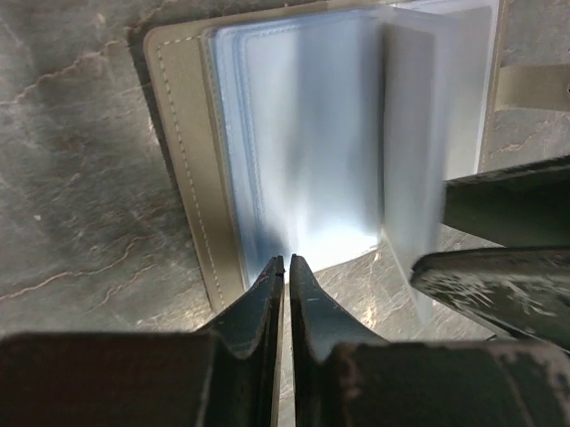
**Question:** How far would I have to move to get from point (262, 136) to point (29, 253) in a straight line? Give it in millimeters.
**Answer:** 77 mm

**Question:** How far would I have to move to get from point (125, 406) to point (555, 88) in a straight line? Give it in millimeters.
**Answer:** 209 mm

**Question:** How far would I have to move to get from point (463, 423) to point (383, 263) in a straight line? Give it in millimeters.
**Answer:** 174 mm

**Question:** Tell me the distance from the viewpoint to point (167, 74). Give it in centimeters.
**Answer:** 11.1 cm

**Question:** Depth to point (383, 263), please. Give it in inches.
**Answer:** 7.8 in

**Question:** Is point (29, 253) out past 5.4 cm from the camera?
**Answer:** Yes

